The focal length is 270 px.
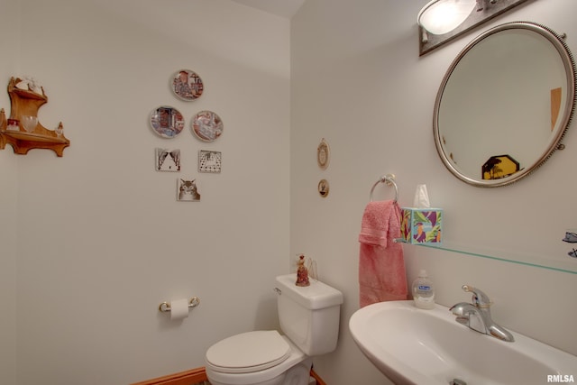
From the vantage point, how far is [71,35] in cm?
155

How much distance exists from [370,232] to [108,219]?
1521 mm

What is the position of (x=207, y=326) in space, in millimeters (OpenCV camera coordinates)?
(-563, 938, 1867)

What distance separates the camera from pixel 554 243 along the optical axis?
2.43 feet

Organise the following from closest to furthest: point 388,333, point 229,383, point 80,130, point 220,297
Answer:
point 388,333, point 229,383, point 80,130, point 220,297

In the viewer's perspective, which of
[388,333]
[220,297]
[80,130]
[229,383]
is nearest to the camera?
[388,333]

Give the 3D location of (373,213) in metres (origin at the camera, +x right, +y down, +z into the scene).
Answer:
(0.37, 0.09, 1.15)

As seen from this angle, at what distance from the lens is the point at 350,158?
1.50m

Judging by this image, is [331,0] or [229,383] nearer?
[229,383]

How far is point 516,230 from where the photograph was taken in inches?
32.1

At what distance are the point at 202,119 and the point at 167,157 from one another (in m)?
0.35

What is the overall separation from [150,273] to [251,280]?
2.30ft

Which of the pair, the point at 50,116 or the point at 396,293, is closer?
the point at 396,293

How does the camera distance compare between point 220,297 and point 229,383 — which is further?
point 220,297

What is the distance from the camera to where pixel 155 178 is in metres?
1.74

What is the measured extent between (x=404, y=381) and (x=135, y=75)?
2.02m

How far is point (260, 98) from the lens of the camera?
81.4 inches

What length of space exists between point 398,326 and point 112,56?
2101 mm

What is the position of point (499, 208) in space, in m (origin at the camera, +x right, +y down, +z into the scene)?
(0.67, 0.05, 0.86)

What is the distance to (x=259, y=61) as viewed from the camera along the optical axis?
2.07 meters

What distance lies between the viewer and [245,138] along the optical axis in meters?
2.01

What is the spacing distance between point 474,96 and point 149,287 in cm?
197

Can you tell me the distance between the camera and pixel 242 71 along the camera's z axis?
2006mm
